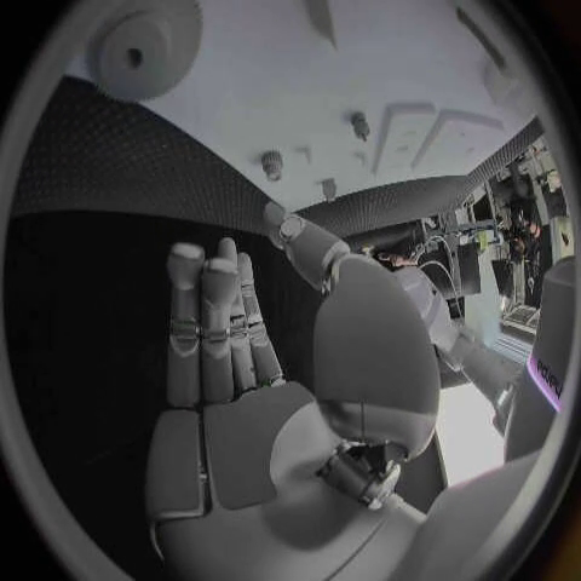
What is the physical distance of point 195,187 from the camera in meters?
0.161

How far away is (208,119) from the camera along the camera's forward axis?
0.286 feet

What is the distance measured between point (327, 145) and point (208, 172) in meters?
0.129

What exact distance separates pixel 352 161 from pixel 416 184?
0.623 feet

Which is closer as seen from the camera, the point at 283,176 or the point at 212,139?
the point at 212,139

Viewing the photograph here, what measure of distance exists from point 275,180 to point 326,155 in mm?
66

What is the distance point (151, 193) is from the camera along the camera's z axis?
0.135 meters

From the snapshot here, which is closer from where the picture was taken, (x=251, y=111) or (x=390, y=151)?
(x=251, y=111)

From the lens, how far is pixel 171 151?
10.1cm

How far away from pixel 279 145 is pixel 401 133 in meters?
0.127

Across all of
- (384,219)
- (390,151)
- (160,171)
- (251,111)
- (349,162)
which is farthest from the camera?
(384,219)

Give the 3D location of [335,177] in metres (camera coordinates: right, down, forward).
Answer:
(0.073, -0.131, 0.209)

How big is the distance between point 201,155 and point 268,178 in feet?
0.227

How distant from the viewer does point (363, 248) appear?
1.449 meters

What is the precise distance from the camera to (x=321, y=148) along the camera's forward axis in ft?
0.482

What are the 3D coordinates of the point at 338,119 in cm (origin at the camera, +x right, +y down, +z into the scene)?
(4.7, -12.1, 11.0)

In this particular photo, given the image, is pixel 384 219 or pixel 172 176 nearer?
pixel 172 176

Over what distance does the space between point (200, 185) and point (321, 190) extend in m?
0.183

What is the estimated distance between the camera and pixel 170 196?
0.515 feet

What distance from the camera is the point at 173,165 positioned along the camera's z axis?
0.117m

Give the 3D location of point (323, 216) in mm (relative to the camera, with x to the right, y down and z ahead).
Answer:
(93, -144, 377)

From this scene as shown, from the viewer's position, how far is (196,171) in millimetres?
138

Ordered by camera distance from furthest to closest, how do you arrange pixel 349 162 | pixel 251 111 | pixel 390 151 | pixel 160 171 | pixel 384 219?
pixel 384 219
pixel 349 162
pixel 390 151
pixel 160 171
pixel 251 111
